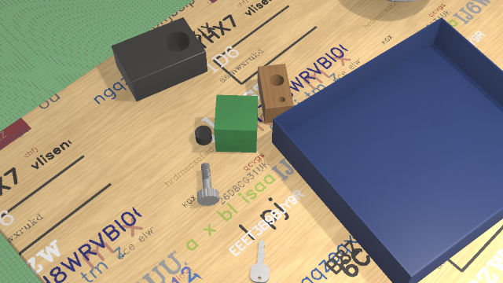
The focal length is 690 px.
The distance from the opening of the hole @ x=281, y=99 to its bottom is 0.008m.
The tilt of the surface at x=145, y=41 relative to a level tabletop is 0 degrees.
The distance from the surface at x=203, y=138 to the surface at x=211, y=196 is 0.080m.
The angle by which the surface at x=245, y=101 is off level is 0 degrees.
